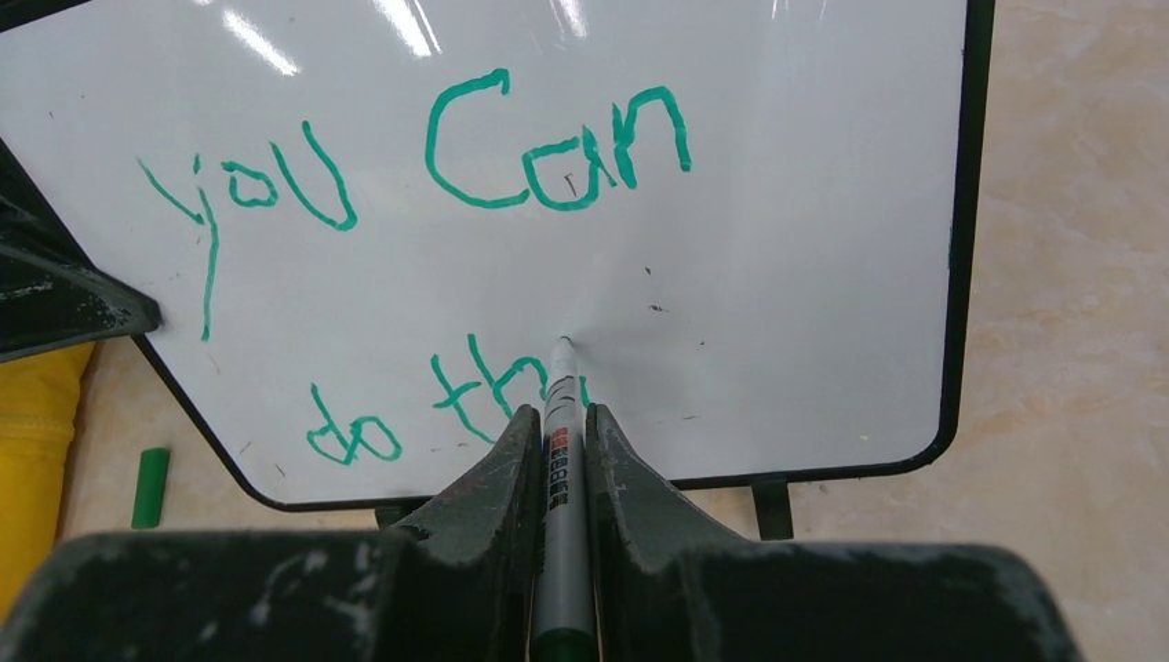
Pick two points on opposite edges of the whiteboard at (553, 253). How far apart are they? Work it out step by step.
Real span ≈ 29.1 cm
Endpoints: (87, 253), (949, 253)
Apparent span = 949 - 87 = 862 px
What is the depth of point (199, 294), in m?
0.218
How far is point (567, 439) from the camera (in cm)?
11.8
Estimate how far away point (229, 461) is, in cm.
26.8
